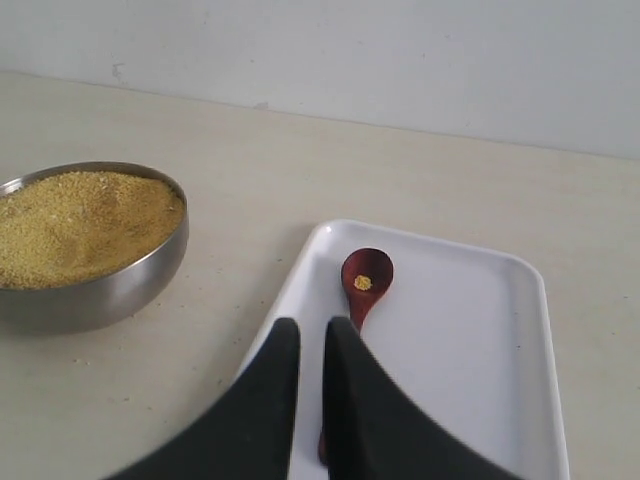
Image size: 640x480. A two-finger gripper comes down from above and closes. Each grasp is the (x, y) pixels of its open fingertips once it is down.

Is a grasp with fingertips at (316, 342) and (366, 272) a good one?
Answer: No

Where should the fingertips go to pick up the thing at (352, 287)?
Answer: [[327, 273], [399, 301]]

